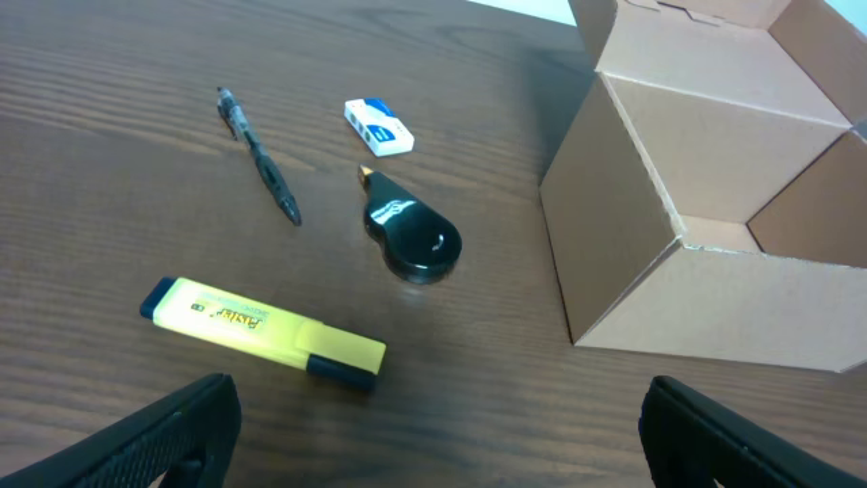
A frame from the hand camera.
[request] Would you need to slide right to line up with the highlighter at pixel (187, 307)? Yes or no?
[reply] no
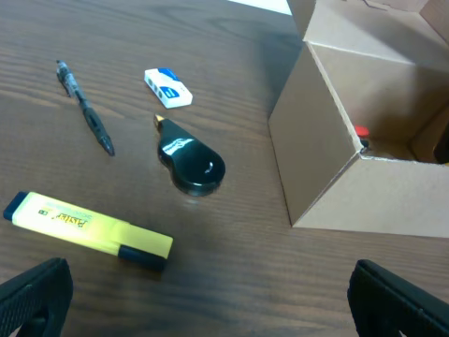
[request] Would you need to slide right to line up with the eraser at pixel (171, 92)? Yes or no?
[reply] no
